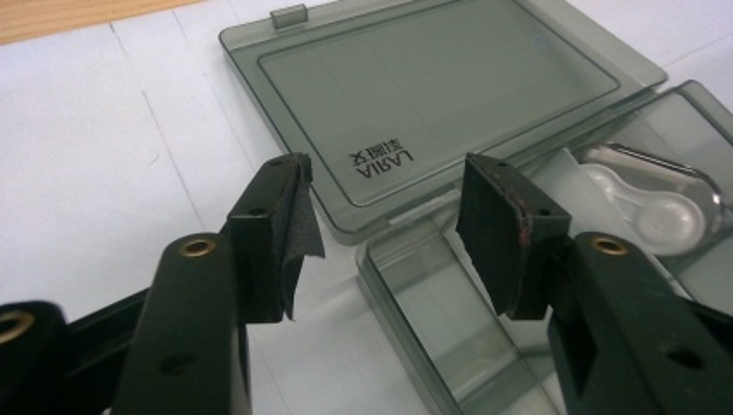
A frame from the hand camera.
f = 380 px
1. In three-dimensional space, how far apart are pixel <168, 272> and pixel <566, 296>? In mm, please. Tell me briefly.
Going straight from pixel <168, 272> to pixel <566, 296> covers 81 millimetres.
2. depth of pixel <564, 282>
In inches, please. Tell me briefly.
Pixel <564, 282> appears at a camera distance of 3.2 inches.
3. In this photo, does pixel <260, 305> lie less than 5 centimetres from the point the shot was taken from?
No.
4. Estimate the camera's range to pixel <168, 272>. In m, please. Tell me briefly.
Pixel <168, 272> has a depth from the camera of 0.070 metres.
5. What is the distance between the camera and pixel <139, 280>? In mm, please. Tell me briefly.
Pixel <139, 280> is at a depth of 192 millimetres.
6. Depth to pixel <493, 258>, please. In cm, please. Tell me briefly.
Looking through the camera, pixel <493, 258> is about 9.8 centimetres away.
